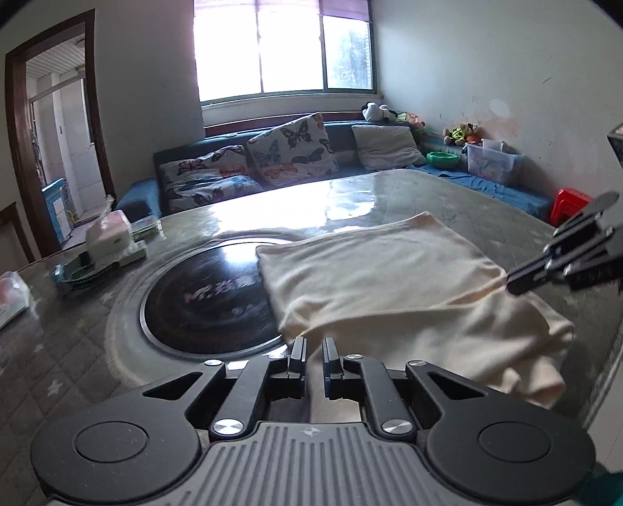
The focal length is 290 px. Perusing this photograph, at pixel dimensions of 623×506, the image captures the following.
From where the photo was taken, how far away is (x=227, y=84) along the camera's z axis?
7.530 ft

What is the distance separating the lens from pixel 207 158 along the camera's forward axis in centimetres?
173.9

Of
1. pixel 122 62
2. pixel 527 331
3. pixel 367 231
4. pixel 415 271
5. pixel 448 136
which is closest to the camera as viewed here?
pixel 527 331

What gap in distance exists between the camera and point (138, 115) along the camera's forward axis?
1544 mm

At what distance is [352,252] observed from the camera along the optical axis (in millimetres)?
378

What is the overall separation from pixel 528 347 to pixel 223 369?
247 mm

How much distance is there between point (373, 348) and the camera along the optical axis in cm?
22.3

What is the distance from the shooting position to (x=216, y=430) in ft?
0.188

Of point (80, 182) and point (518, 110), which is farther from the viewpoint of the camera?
point (80, 182)

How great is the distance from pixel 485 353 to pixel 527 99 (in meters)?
2.296

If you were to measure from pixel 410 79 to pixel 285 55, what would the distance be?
4.330 feet

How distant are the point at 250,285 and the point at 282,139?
184.6 centimetres

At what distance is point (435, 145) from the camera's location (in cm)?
226.1

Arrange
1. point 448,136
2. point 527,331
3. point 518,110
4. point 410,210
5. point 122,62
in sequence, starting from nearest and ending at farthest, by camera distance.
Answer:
point 527,331 < point 410,210 < point 122,62 < point 518,110 < point 448,136

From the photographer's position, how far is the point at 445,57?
73.59 inches

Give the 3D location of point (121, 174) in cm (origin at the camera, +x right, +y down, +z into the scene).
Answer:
(-140.5, -72.3, 168.1)

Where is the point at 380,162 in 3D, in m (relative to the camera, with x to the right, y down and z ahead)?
(0.534, -0.885, 2.135)

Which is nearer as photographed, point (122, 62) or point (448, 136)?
point (122, 62)

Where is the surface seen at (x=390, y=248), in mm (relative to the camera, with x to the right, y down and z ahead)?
(105, -34, 381)

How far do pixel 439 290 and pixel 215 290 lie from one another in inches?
10.20

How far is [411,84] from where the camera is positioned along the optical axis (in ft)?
7.869

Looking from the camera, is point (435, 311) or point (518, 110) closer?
point (435, 311)

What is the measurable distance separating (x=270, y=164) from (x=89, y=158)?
304.3 centimetres
